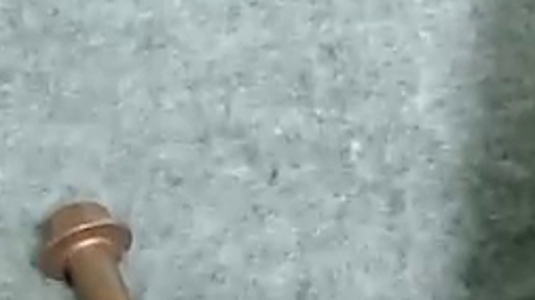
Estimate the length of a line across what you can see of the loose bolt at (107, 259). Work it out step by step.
True size ≈ 1.7 cm
Endpoints: (66, 287), (130, 244)
Apparent size = √((130 − 66)² + (287 − 244)²) = 77 px
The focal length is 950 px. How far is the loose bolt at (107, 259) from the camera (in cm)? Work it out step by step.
Depth = focal length × true size ÷ apparent size = 950 × 1.7 ÷ 77 = 21.0 cm
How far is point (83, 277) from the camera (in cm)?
19.6
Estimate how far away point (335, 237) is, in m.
0.21
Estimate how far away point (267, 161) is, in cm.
22.0
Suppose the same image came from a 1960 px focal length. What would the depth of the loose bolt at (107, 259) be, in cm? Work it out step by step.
Depth = focal length × true size ÷ apparent size = 1960 × 1.7 ÷ 77 = 43.3 cm
